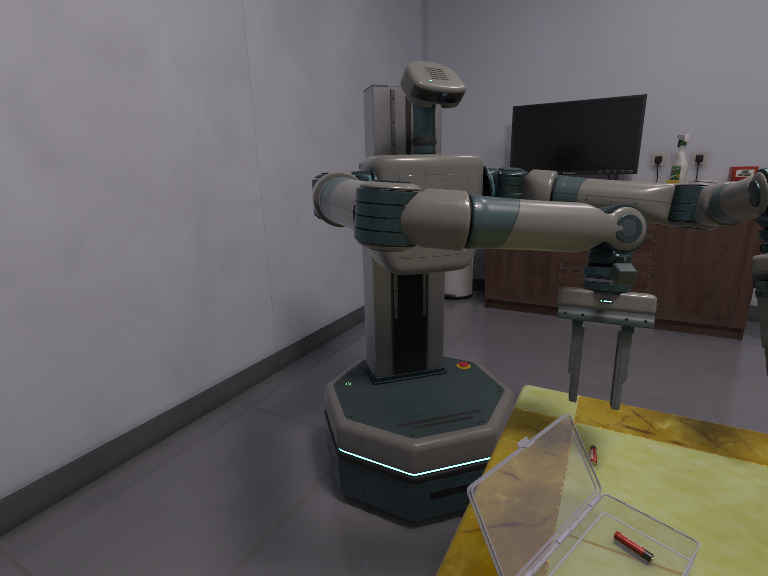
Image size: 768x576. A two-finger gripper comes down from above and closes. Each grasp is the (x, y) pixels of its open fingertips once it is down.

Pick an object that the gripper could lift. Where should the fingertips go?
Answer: [[608, 534], [659, 568]]

